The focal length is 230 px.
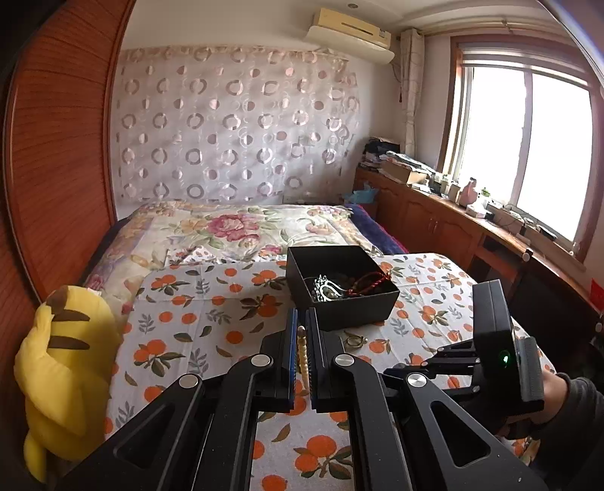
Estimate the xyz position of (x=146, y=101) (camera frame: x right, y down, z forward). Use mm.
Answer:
(-1309, -1318, 1293)

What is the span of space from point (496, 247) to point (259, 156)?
1.975 m

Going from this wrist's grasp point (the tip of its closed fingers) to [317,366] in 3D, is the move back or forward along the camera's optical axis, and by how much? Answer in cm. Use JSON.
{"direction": "back", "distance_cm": 5.2}

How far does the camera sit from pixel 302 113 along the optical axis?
1.812 m

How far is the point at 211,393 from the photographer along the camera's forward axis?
65 mm

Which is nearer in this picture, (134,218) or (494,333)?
(494,333)

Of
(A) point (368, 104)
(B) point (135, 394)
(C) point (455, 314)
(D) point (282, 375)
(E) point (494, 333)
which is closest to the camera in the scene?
(D) point (282, 375)

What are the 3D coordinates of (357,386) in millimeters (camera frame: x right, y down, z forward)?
(18, 41, 65)

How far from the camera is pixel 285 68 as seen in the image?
1541mm

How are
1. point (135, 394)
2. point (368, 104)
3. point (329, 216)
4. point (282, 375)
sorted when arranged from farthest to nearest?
point (368, 104), point (329, 216), point (135, 394), point (282, 375)

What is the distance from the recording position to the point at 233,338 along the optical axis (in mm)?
262

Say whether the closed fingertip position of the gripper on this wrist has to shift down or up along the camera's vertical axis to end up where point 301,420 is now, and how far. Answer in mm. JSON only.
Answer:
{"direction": "down", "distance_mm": 123}

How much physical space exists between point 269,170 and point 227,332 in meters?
1.975

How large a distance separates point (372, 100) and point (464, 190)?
1337mm

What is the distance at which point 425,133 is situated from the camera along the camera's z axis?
1774 mm

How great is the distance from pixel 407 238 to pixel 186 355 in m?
1.795

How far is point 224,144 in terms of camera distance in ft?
5.789

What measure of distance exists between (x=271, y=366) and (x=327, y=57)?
95.34 inches

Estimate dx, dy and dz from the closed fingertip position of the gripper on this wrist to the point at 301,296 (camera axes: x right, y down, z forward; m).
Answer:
(0.000, 0.015, 0.162)

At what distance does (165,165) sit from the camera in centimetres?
166.1

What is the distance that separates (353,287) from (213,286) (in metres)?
0.213

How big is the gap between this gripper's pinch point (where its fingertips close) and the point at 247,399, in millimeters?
73

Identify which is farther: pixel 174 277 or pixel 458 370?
pixel 174 277

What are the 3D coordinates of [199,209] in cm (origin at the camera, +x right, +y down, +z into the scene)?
(-60.4, -28.2, 126.1)

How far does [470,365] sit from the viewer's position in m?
0.169

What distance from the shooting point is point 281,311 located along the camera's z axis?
314mm

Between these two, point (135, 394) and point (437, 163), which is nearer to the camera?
point (135, 394)
